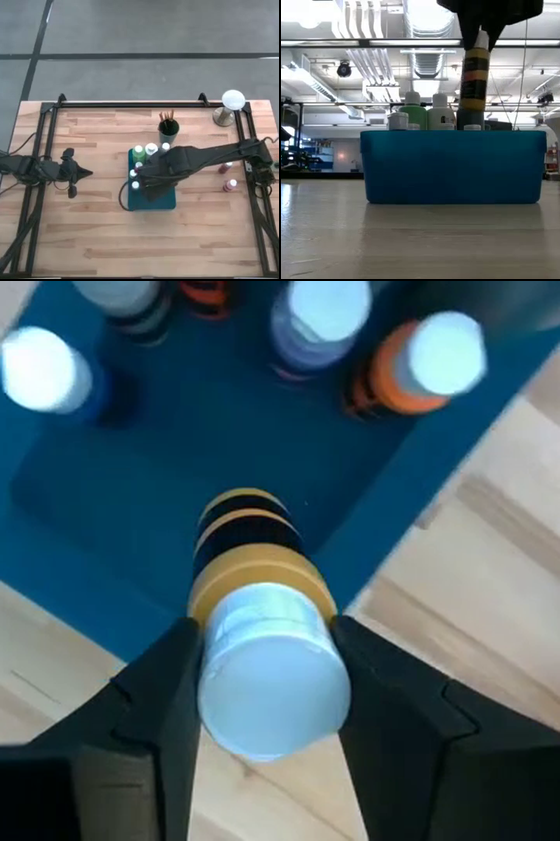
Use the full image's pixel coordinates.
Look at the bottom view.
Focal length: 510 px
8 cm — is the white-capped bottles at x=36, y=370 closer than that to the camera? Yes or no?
no
